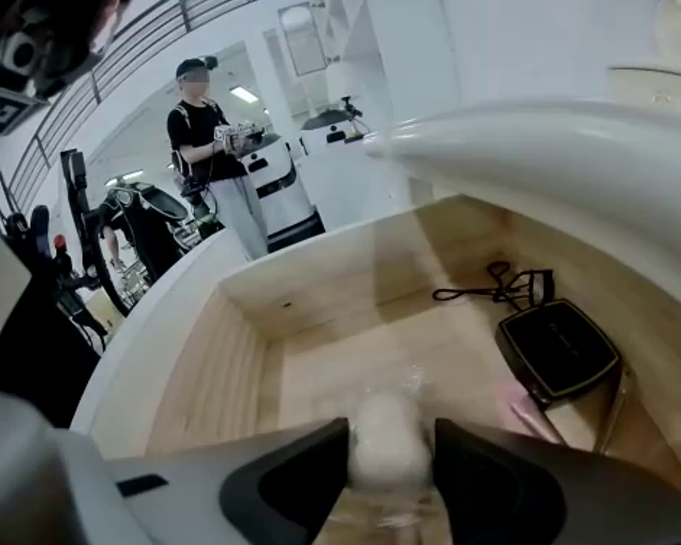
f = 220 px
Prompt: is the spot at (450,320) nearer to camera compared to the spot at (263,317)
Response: Yes.

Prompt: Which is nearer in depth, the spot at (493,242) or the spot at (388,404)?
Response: The spot at (388,404).

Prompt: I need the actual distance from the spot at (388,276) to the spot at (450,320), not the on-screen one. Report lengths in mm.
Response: 65 mm.

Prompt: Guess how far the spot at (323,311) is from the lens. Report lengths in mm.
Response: 198 mm.

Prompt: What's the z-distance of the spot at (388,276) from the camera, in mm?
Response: 187 mm.

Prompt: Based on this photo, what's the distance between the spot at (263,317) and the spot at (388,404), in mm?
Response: 143 mm.

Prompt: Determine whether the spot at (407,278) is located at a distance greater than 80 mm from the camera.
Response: Yes.

